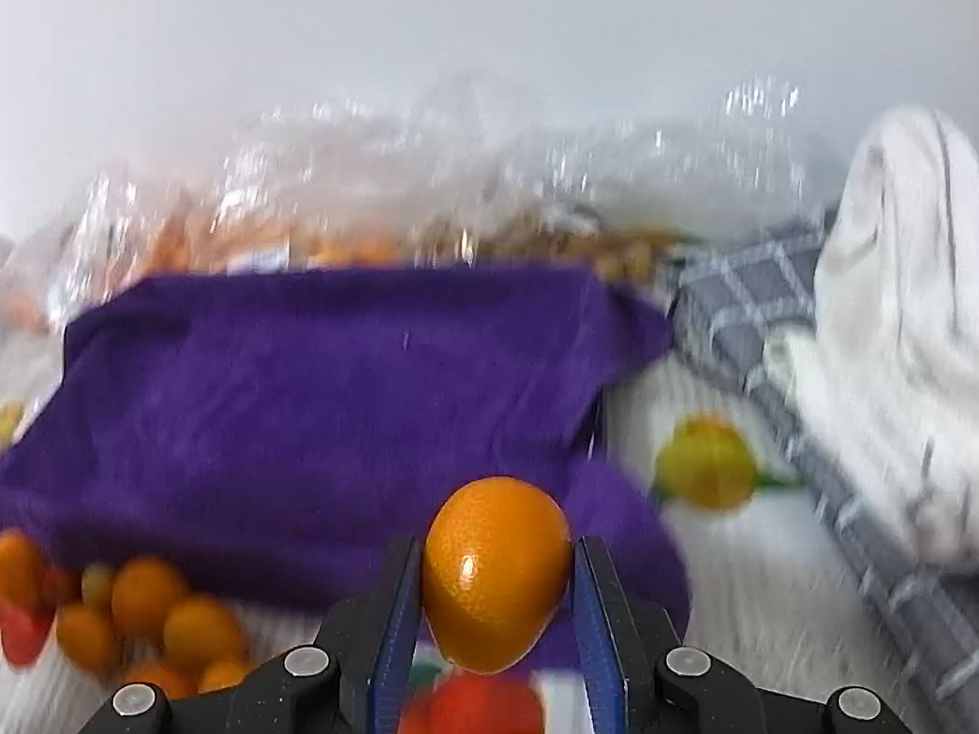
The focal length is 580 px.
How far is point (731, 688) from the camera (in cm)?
6.8
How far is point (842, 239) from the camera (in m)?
0.294
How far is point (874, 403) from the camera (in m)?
0.214
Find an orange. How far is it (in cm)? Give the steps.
Position in the image: (497, 548)
Edges: (422, 563), (565, 587)
Apparent span = √((565 - 422)² + (587 - 563)²) = 145 px
Real span ≈ 2.8 cm
Depth = focal length · real span / apparent span = 580 · 2.8 / 145 = 11.2 cm
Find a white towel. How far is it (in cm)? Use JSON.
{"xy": [956, 425], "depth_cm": 18.3}
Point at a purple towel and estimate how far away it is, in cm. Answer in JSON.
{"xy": [248, 430], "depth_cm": 29.8}
